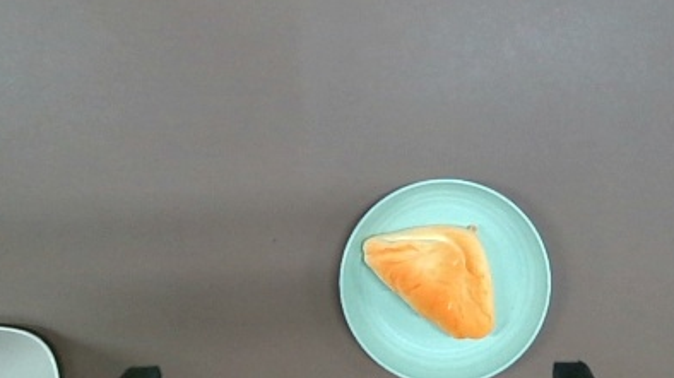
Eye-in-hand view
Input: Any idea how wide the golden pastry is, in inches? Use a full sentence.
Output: Side to side, the width of the golden pastry is about 3.9 in.
